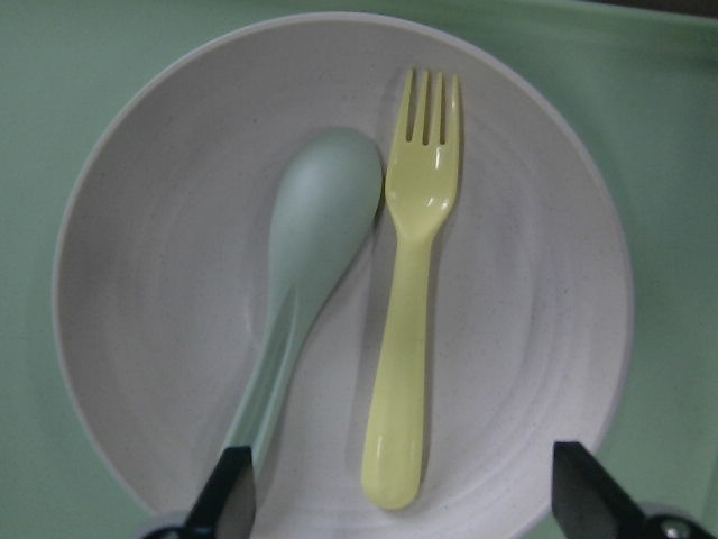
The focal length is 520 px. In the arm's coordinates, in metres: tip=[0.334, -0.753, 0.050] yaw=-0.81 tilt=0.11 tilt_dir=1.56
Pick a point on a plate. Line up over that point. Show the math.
Plate: at (160, 280)
Going straight down, the gripper lands at: (401, 423)
Error right in the image ≈ -0.090 m
Error up in the image ≈ 0.056 m
Image right, in the arm's axes = (cos(yaw), sin(yaw)) = (cos(-0.81), sin(-0.81)) = (0.689, -0.724)
Image up, in the arm's axes = (-sin(yaw), cos(yaw)) = (0.724, 0.689)
Move = error right × image right + error up × image up = -0.090 × (0.689, -0.724) + 0.056 × (0.724, 0.689) = (-0.021, 0.104) m
Goal = tip + move = (0.334, -0.753) + (-0.021, 0.104) = (0.313, -0.649) m
Distance to move = √((-0.021)² + 0.104²) = 0.106 m
Already lined up (within 0.02 m)? 0.106 ≥ 0.02, so no
